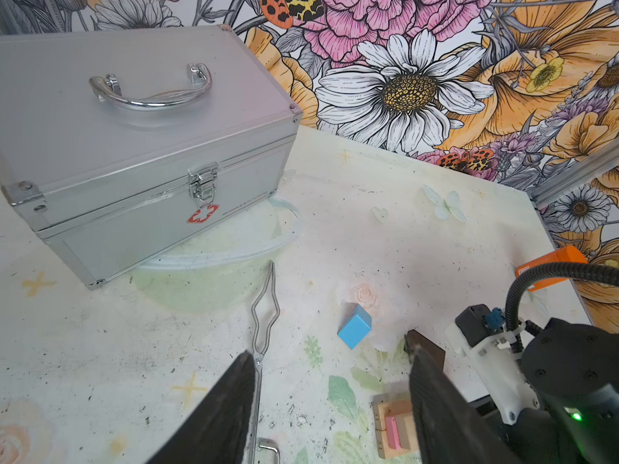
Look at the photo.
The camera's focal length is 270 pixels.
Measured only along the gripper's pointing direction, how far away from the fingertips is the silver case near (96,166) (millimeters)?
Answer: 133 mm
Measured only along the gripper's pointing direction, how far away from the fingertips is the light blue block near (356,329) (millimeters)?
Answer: 200 mm
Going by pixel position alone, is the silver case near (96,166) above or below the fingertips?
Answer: above
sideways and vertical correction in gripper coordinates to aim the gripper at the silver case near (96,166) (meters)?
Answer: 0.172 m to the left, 0.027 m up
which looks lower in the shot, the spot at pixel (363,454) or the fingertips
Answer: the spot at pixel (363,454)
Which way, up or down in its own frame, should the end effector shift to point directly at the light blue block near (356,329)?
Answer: down
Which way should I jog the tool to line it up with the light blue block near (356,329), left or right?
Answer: right
